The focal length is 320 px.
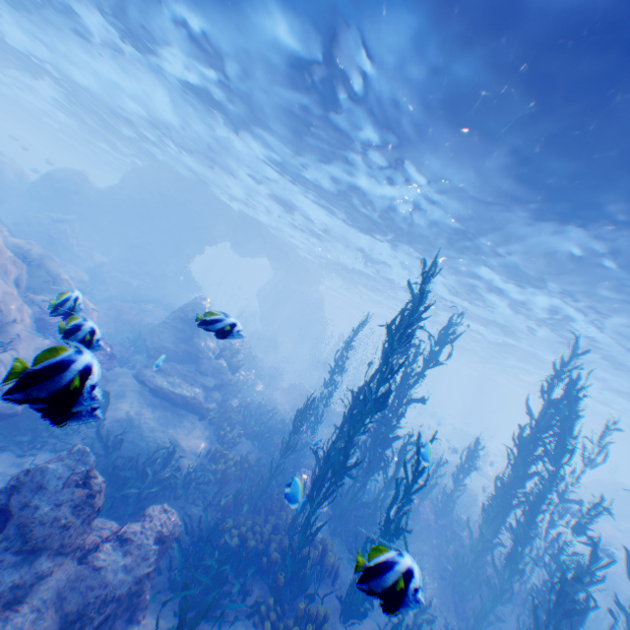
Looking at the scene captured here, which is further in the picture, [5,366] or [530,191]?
[530,191]

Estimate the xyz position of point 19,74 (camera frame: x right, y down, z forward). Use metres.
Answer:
(-22.60, -18.39, 24.06)

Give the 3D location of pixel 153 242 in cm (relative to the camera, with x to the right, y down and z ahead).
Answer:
(-1466, -655, 2852)

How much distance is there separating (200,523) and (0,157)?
102 feet

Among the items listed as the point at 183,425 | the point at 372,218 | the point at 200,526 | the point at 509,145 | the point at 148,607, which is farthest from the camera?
the point at 372,218

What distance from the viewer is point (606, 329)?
52.9ft

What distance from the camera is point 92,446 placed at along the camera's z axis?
29.1ft

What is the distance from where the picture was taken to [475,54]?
267 inches

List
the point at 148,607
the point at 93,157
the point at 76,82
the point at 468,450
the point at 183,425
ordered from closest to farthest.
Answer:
the point at 148,607, the point at 183,425, the point at 468,450, the point at 76,82, the point at 93,157

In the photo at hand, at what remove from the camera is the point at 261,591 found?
23.8 ft

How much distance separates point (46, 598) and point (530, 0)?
480 inches

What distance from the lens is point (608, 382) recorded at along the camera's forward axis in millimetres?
24750

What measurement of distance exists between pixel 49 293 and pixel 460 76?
1556cm

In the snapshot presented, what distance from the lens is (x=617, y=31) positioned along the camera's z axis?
5.32 m

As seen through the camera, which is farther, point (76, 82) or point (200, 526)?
point (76, 82)

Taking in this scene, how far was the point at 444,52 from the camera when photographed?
7.05 m

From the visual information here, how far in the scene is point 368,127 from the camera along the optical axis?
34.7ft

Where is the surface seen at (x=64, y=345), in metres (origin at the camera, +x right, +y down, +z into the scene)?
(-7.92, 0.95, 9.96)

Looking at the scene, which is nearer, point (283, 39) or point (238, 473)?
point (283, 39)

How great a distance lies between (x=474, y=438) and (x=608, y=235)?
843 centimetres

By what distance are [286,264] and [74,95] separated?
72.2 feet

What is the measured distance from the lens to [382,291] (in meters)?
34.1

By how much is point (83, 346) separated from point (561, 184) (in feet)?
38.0
